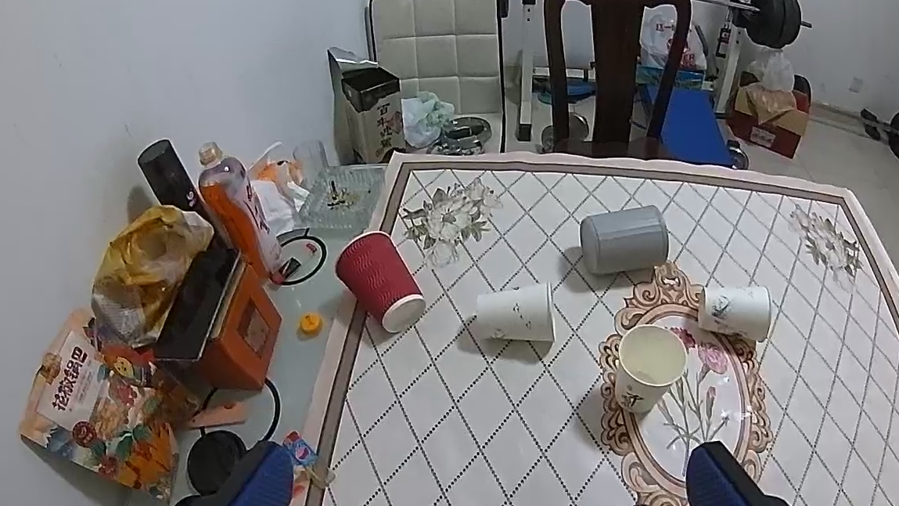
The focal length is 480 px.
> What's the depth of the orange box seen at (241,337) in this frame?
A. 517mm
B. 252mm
A.
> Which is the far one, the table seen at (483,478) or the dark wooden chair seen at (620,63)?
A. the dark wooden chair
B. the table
A.
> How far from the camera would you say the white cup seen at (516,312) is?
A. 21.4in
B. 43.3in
A.
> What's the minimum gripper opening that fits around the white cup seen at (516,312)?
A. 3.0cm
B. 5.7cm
B.
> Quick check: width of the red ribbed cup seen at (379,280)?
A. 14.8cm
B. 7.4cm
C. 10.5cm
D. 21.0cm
B.
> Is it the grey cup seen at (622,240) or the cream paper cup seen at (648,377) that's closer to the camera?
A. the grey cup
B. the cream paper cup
B.
